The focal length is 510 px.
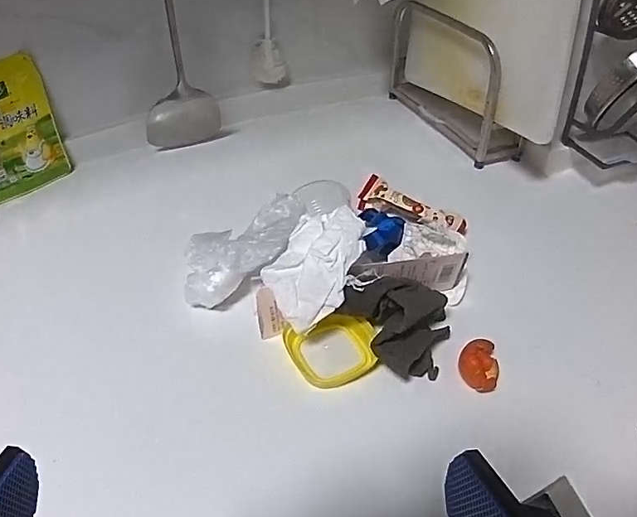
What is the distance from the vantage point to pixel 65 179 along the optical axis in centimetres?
60.0

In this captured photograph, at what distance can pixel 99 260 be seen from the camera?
0.487m

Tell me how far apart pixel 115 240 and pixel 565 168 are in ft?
1.927

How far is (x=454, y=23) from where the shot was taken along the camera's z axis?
572 millimetres

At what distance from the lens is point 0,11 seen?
45.8 cm

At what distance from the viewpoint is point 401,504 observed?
320mm

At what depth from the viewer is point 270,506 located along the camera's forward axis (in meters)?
0.316

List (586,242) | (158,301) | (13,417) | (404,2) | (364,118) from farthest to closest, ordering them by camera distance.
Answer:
(364,118) > (404,2) > (586,242) > (158,301) > (13,417)

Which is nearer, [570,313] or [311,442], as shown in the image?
[311,442]

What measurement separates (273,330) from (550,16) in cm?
44.3

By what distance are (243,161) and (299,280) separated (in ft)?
0.922

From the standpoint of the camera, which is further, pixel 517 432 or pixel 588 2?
pixel 588 2

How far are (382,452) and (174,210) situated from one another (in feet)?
1.147

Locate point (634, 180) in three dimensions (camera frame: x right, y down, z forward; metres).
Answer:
(0.480, -0.127, 0.654)

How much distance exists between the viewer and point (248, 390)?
0.384 metres

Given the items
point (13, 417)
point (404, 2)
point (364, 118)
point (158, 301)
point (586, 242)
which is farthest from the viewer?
point (364, 118)

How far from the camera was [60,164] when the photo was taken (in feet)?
1.941

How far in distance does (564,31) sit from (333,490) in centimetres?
49.6

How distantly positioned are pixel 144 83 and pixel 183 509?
0.519m

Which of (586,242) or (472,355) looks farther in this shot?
(586,242)

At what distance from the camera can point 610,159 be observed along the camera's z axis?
578 millimetres

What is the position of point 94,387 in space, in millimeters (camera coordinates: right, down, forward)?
(-182, 104, 376)

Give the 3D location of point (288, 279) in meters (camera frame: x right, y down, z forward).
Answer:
(-0.023, 0.016, 0.392)
